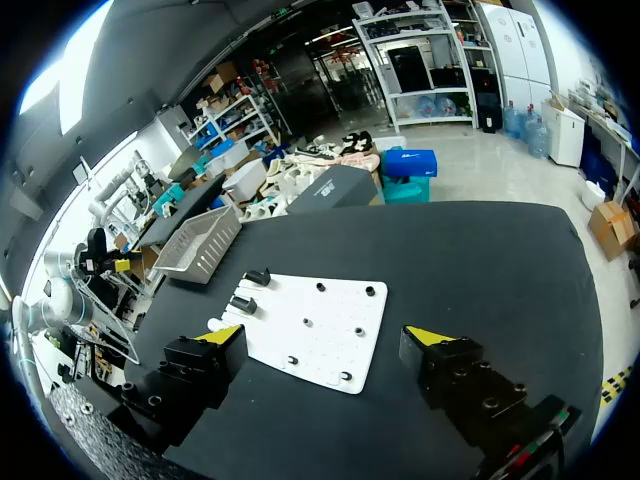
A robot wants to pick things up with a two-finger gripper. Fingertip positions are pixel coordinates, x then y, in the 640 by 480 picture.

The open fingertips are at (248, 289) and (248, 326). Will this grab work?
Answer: Yes

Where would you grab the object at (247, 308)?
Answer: [[241, 319], [252, 295]]

